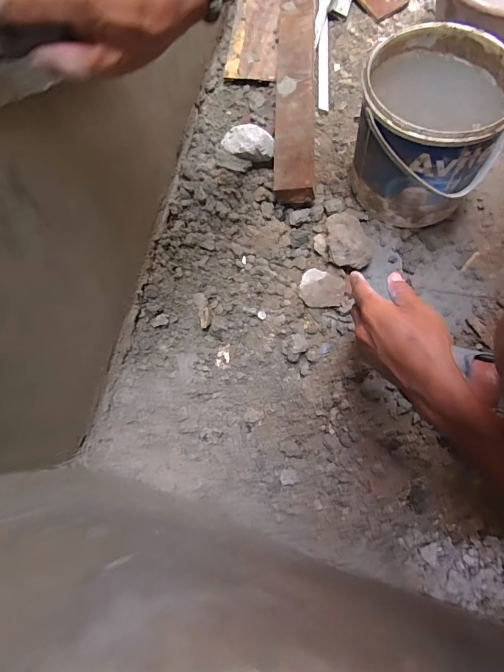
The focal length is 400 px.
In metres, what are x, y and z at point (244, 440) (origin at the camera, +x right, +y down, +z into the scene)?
(-0.005, 0.133, 0.545)

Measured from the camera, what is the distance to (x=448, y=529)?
1.631 feet

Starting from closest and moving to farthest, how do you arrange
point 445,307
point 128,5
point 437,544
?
point 128,5 → point 437,544 → point 445,307

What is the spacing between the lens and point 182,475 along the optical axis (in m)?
0.533

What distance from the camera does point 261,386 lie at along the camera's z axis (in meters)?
0.557

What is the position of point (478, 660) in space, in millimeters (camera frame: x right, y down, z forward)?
(181, 253, 330)

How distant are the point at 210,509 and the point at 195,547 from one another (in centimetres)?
13.5

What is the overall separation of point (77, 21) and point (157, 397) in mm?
425

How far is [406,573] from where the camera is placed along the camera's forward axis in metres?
0.497

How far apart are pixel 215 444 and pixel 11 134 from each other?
1.326 ft

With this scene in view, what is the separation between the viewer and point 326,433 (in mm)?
535

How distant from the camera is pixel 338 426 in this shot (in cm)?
53.1

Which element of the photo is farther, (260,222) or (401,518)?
(260,222)

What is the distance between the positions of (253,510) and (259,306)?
261 mm

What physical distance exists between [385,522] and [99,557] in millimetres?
344

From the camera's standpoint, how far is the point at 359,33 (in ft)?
2.171

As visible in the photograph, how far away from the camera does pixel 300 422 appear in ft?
1.769

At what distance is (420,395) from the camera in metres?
0.333

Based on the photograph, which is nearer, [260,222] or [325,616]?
[325,616]

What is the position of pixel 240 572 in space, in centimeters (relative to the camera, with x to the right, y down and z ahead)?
(-0.7, 19.8, 36.3)

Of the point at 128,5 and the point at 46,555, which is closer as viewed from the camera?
the point at 128,5

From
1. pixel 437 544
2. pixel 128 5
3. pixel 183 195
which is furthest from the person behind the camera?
pixel 183 195

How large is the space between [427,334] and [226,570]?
0.261m
